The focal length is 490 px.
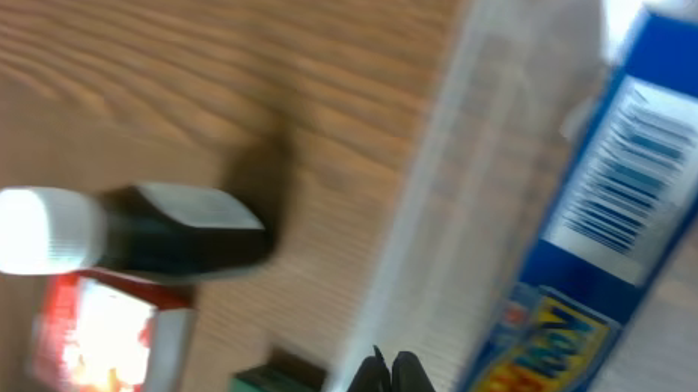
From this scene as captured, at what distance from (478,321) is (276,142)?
134 millimetres

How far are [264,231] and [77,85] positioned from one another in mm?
189

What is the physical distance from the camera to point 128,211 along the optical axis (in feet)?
0.629

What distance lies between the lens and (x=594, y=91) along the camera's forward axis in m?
0.183

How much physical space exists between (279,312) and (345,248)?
0.166 ft

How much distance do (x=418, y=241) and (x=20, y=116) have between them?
318mm

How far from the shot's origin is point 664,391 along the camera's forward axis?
0.162 metres

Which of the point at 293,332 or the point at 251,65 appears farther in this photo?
the point at 251,65

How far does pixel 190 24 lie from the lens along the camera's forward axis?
0.294m

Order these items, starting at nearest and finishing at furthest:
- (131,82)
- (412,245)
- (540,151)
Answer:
(540,151)
(412,245)
(131,82)

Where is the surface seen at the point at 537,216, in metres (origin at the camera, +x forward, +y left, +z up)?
(0.187, -0.074, -0.008)

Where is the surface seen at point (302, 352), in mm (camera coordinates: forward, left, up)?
(240, 22, -77)

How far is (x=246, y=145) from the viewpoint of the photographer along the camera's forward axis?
0.267 meters

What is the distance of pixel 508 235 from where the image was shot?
0.641ft

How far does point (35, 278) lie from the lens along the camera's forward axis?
1.146 ft

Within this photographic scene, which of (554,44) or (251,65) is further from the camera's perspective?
(251,65)

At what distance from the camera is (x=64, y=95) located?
34.8 cm

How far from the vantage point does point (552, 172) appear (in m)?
0.189

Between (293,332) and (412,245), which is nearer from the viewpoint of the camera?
(412,245)

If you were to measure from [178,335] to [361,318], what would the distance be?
0.106 m

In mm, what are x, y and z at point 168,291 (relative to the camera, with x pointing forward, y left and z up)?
(277, 99, -53)

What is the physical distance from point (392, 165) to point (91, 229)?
0.400 feet

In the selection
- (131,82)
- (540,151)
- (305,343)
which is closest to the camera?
(540,151)
